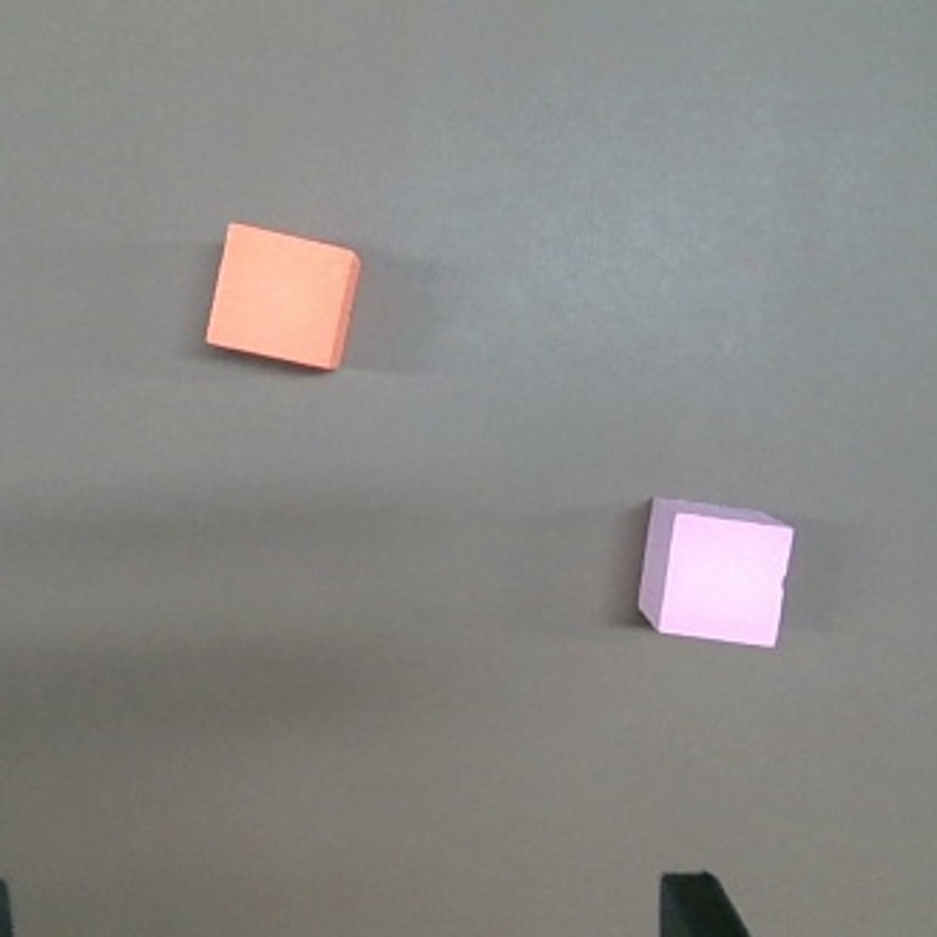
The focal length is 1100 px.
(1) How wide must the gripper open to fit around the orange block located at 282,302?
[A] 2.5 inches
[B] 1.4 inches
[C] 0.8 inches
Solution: [A] 2.5 inches
